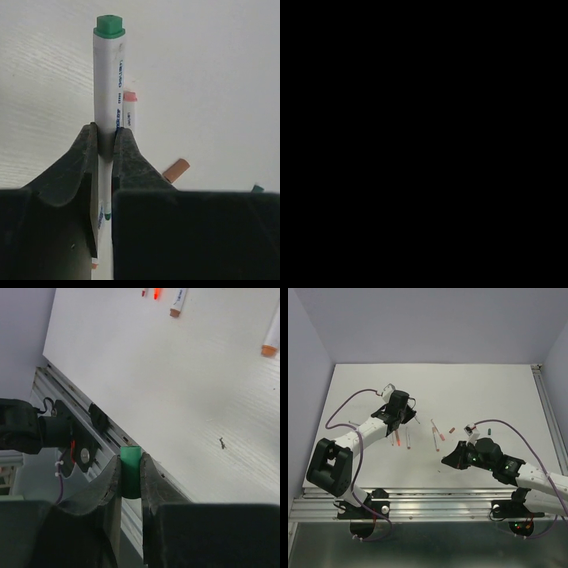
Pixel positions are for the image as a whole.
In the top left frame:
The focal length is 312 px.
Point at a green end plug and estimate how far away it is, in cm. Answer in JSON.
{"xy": [109, 26], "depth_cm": 11.9}
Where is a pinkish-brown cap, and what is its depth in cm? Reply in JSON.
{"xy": [177, 170], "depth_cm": 32.7}
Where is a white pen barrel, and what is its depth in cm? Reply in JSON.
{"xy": [107, 91], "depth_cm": 13.1}
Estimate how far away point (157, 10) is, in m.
0.285
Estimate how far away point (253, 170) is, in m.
0.424
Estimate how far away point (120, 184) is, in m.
0.080
